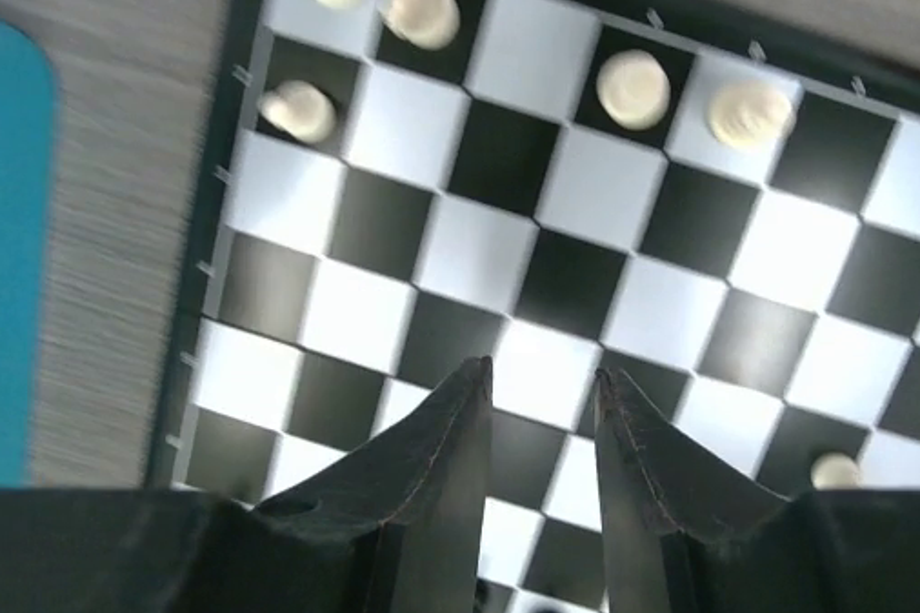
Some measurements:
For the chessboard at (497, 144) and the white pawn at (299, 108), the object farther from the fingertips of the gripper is the white pawn.
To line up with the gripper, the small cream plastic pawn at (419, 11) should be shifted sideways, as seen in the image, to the right.
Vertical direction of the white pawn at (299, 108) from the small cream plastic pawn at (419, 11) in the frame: down
